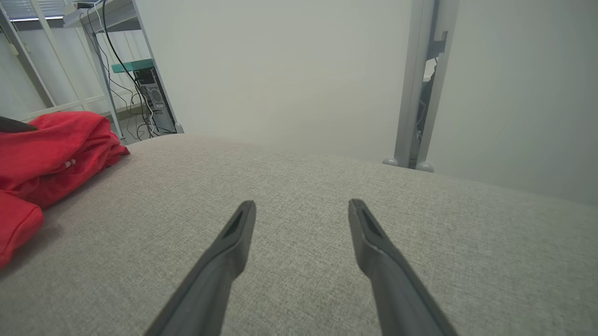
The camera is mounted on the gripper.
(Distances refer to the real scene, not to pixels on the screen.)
How distant is the spot at x=150, y=294 from the spot at x=479, y=295? A rough figure will do.
It's about 20 centimetres.
Estimate the distance between the camera and the spot at x=479, y=295. A rough figure will do.
13 centimetres, roughly.
Let me check the distance from the spot at x=355, y=143 to the spot at x=53, y=76. A rough figure will do.
Estimated: 272 centimetres.
So how far is the spot at x=419, y=112 from the spot at x=105, y=17? A rough figure will do.
Best guess: 147 centimetres.
Please tell me the depth of the spot at x=419, y=112 as seen from the camera. A rough figure will do.
Roughly 49 centimetres.
